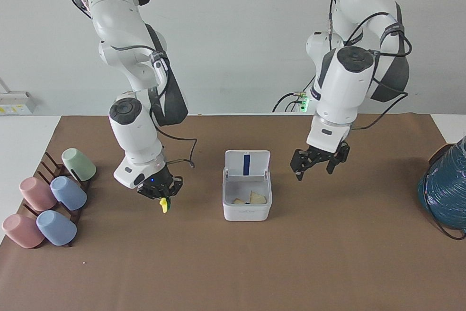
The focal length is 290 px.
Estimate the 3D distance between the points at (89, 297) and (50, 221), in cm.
23.9
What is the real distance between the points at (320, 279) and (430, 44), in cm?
163.4
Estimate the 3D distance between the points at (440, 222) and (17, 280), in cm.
130.8
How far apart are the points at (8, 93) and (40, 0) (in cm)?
72.7
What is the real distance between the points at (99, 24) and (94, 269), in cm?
66.5
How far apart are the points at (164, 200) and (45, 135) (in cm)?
67.1
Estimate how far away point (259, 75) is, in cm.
184.4
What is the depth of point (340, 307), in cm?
80.5
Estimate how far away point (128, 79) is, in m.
1.212
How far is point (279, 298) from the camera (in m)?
0.820
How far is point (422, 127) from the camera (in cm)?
122.0
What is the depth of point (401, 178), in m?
1.067
